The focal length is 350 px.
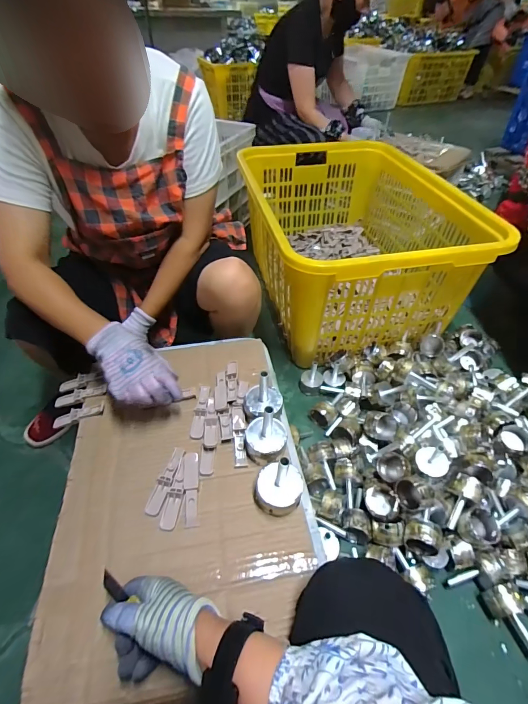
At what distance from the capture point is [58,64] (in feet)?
1.581

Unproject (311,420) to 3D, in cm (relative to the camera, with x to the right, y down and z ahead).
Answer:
(12.7, 18.5, 93.3)

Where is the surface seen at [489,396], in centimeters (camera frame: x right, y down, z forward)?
(53.9, 10.6, 82.8)

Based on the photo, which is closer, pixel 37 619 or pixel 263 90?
pixel 37 619

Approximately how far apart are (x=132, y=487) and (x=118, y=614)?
0.175 m

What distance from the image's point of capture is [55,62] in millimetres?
479

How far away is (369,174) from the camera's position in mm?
1378

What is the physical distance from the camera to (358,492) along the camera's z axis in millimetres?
786

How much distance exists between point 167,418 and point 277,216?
111.8 centimetres

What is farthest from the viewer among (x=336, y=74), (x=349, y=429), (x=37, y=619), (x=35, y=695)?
(x=336, y=74)

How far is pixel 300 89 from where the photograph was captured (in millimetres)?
1412

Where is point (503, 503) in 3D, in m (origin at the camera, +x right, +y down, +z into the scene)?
(0.498, 0.314, 0.720)

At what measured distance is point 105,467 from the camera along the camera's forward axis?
531 millimetres

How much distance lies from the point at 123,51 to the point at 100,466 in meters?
0.618

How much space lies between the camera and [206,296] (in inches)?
27.62

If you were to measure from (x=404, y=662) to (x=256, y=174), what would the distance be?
1.371m

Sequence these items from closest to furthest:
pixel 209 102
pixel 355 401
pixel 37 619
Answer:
1. pixel 37 619
2. pixel 209 102
3. pixel 355 401

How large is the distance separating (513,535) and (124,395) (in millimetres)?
766

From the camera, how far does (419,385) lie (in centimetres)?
87.1

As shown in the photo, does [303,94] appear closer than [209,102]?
No

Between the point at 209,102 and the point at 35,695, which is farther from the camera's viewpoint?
the point at 209,102

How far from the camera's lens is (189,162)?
631 mm

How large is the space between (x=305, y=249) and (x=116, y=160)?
0.957 meters
